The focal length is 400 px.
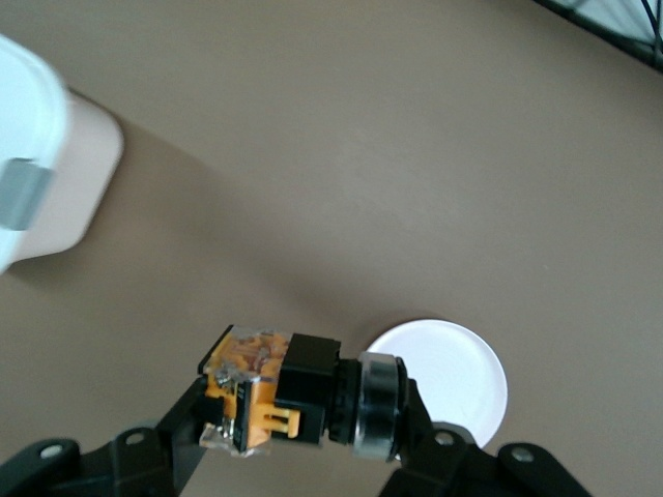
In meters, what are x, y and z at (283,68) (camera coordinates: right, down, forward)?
(-0.062, -0.221, 0.487)

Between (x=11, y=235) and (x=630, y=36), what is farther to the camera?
(x=630, y=36)

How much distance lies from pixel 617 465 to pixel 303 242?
475 millimetres

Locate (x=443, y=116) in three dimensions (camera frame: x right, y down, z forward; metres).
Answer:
(0.131, -0.160, 0.477)

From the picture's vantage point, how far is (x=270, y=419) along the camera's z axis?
0.123 m

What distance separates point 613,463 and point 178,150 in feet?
2.184

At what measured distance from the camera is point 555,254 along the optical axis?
47.7 cm

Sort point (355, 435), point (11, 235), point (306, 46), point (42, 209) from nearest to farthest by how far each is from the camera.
1. point (355, 435)
2. point (11, 235)
3. point (42, 209)
4. point (306, 46)

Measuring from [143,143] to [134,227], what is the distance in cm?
10.8

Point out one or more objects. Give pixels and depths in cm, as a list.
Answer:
- orange switch (284, 391): 12.1 cm

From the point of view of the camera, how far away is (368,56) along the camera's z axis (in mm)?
479

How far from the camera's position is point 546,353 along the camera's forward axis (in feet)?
1.599

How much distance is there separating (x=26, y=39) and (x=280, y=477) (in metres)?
0.653

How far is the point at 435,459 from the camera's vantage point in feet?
0.334

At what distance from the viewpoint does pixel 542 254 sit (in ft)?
1.570

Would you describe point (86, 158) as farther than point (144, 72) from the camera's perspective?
No

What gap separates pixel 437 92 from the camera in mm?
476

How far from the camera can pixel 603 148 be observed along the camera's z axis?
466 millimetres
